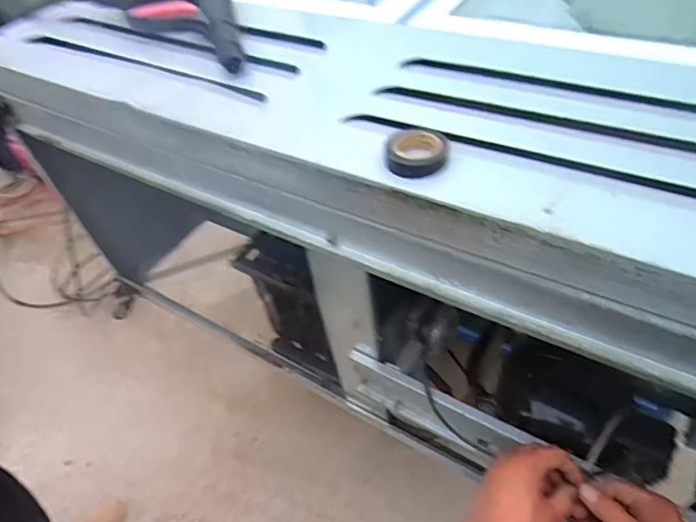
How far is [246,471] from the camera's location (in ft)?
4.763

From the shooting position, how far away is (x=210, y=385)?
1669mm

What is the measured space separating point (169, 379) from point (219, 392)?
7.15 inches

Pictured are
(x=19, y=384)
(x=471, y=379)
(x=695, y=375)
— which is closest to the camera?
(x=695, y=375)

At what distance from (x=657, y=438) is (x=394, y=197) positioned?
0.435 m

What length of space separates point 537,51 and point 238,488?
1347 millimetres

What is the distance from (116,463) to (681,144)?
164.4cm

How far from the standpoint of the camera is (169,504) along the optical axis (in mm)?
1372

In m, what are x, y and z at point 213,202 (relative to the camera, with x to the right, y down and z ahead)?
(-0.168, -0.073, 0.604)

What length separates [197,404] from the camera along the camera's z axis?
1643mm

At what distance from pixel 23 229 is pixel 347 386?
6.554 feet

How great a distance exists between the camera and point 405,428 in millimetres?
776

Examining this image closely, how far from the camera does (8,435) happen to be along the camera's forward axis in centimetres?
153.2

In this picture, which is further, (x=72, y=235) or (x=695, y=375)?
(x=72, y=235)

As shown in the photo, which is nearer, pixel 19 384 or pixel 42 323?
pixel 19 384

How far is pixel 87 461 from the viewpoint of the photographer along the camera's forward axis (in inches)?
58.52

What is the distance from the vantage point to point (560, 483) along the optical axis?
0.502 meters

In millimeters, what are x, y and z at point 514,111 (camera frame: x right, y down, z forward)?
(176, -158, 508)

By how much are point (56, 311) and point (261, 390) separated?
3.160 feet

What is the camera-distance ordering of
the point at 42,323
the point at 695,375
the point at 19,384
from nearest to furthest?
the point at 695,375, the point at 19,384, the point at 42,323

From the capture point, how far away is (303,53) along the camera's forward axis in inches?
24.49

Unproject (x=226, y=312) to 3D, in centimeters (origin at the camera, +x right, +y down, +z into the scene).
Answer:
(-42.4, 17.9, 169.0)

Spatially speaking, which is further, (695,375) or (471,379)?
(471,379)
